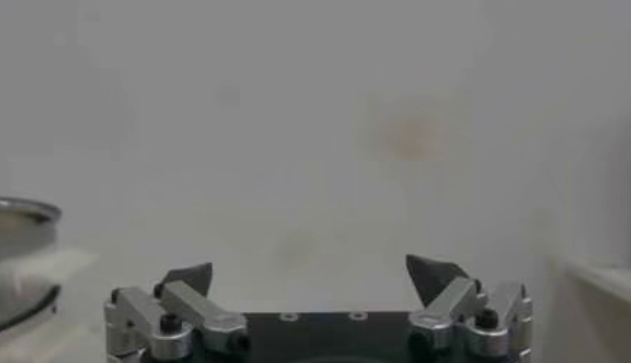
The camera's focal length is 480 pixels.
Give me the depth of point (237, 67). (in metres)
0.698 metres
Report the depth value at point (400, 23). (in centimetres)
70.1 centimetres
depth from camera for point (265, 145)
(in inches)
27.7 inches
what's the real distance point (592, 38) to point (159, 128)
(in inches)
25.7 inches
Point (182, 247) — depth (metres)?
0.709 metres
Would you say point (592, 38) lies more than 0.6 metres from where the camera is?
yes
